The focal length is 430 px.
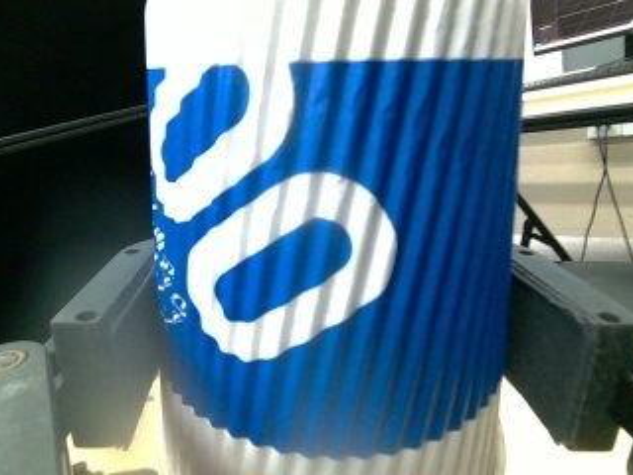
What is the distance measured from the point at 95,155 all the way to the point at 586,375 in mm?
1382

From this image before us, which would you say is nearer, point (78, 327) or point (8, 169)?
point (78, 327)

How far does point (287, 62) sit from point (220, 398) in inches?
1.85

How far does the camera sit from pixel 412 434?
6.4 cm

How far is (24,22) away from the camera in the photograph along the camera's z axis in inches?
42.39

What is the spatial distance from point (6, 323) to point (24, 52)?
28.64 inches

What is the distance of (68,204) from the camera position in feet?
3.879

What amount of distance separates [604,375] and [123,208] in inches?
54.98

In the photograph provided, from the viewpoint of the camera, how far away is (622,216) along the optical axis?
4.774 ft

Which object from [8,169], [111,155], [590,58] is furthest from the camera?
[590,58]

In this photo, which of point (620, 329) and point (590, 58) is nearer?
point (620, 329)

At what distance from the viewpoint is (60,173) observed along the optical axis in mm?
1161

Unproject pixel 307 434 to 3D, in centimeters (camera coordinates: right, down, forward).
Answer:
(-0.1, 2.8, 6.0)

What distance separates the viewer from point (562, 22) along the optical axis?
5.268ft

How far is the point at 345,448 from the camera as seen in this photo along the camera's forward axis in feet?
0.201

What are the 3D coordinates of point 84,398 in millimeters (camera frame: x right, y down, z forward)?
(-37, 25, 65)

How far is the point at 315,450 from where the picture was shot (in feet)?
0.200
